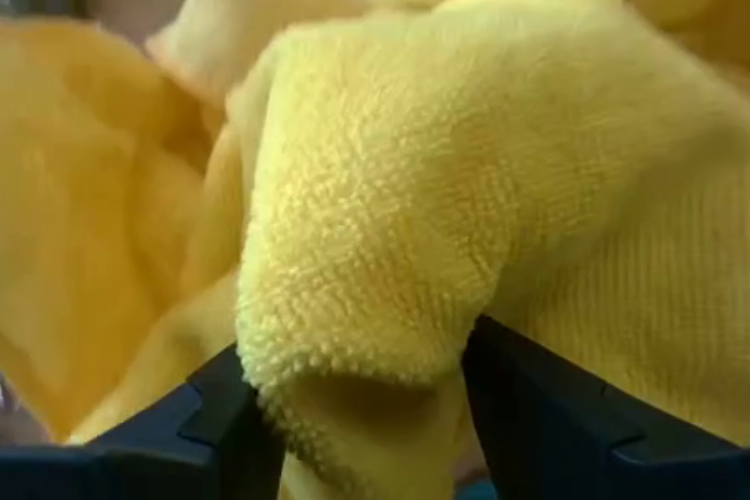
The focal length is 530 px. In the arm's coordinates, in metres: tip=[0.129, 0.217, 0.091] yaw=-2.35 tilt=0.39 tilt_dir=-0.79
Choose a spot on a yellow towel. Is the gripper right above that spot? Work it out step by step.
Yellow towel: pixel (467, 231)
Where the gripper would land: (386, 342)
Offset right in the image ≈ 0.010 m
Offset up in the image ≈ 0.021 m
Image right, in the arm's axes = (cos(yaw), sin(yaw)) = (cos(-2.35), sin(-2.35)) = (-0.703, -0.711)
Image up, in the arm's axes = (-sin(yaw), cos(yaw)) = (0.711, -0.703)
Move = offset right · image right + offset up · image up = 0.010 · (-0.703, -0.711) + 0.021 · (0.711, -0.703) = (0.008, -0.022) m
New position = tip + move = (0.129, 0.217) + (0.008, -0.022) = (0.137, 0.195) m
Distance to move = √(0.008² + (-0.022)²) = 0.023 m
Lined up (within 0.02 m)? 0.023 ≥ 0.02, so no
